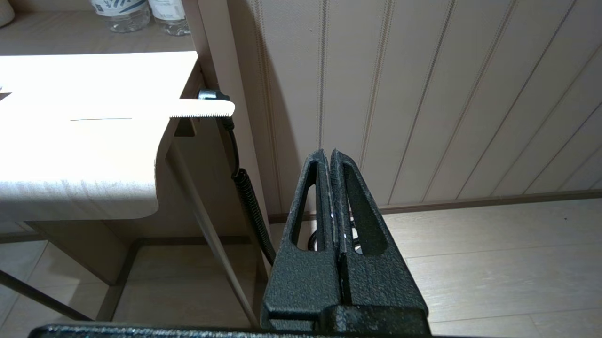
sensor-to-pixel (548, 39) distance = 60.2 centimeters
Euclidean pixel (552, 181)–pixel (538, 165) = 14.2 centimeters
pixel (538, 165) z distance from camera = 92.6 centimeters
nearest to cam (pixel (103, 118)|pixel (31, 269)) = pixel (103, 118)
